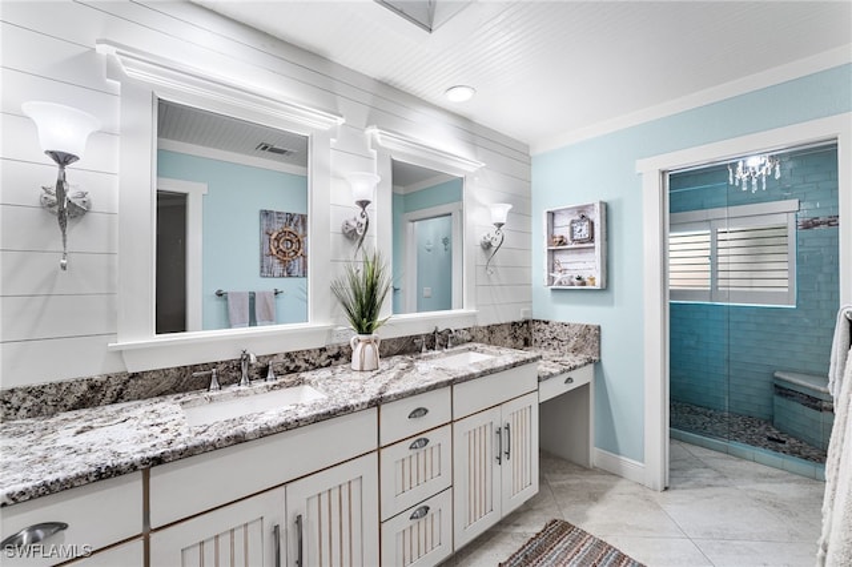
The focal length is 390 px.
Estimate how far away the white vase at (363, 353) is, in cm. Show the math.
Edges: (365, 334), (365, 371)
Real span ≈ 18.2 cm
Span in the image = 371 - 334 = 37 px
Depth = focal length * real span / span in the image = 390 * 18.2 / 37 = 191.8 cm
